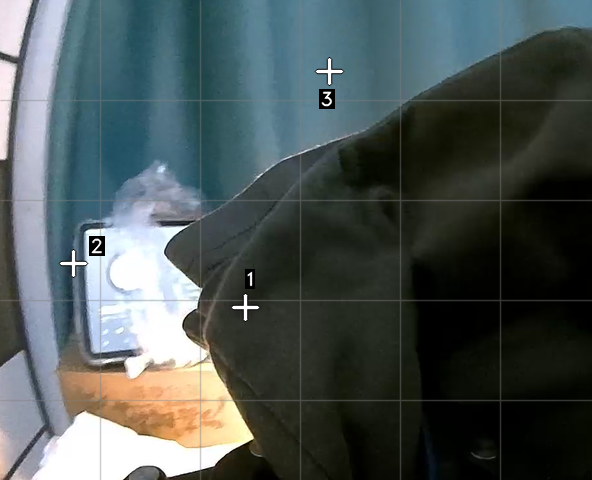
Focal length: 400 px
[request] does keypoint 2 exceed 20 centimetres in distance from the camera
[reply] Yes
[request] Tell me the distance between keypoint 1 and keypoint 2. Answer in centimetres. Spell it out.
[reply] Forty-five centimetres
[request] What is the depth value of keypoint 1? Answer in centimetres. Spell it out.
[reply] Nine centimetres
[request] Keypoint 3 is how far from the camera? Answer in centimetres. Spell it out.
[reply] Fifty-four centimetres
